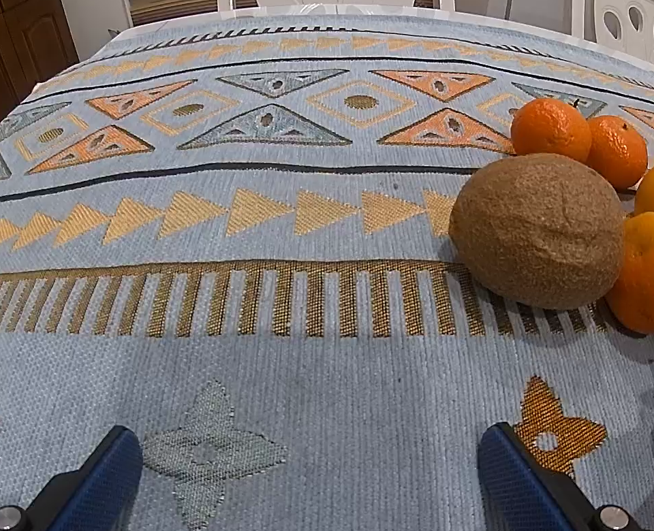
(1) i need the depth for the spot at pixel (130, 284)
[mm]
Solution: 144 millimeters.
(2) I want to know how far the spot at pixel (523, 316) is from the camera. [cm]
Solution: 13.7 centimeters.
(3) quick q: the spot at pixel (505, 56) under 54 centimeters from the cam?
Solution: Yes.
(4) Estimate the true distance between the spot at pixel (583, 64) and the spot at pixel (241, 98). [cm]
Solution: 35.1 centimeters.
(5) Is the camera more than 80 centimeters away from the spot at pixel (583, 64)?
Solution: No.
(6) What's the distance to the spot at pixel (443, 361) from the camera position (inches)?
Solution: 4.9 inches.
